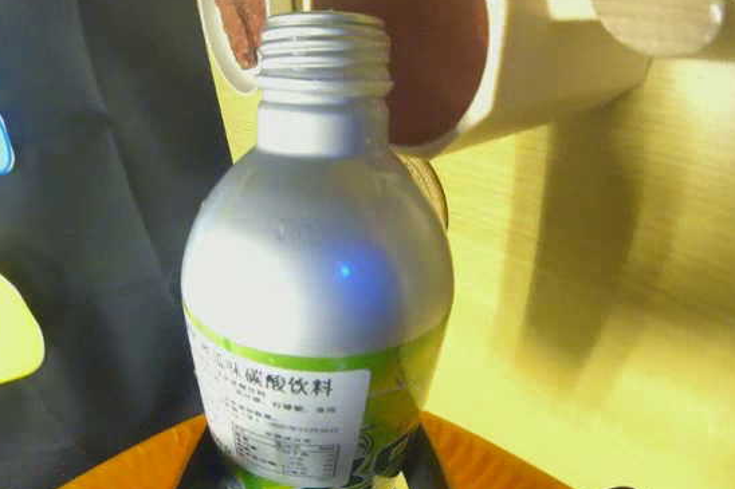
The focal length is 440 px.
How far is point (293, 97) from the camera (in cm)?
8.0
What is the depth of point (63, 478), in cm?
75.6
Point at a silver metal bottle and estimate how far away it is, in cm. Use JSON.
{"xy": [315, 264], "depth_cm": 7.7}
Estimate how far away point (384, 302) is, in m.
0.079
